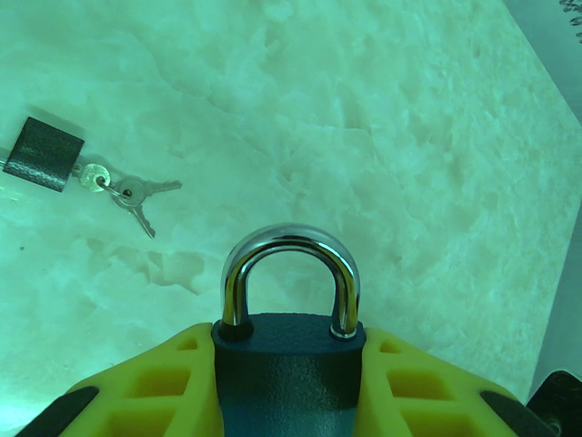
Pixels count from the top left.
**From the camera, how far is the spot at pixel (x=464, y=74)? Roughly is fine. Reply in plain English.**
Around 396 millimeters.

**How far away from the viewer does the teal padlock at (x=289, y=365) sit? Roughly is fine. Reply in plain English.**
I'd say 75 millimeters.

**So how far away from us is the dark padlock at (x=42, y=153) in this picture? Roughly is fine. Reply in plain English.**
Maybe 187 millimeters.

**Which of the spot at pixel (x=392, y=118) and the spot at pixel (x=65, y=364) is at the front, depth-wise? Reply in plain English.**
the spot at pixel (x=65, y=364)

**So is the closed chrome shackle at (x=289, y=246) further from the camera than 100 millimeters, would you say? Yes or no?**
No

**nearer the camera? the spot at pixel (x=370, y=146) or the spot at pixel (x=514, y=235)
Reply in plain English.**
The spot at pixel (x=370, y=146) is closest.

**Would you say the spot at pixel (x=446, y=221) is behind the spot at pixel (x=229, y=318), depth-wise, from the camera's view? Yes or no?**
Yes

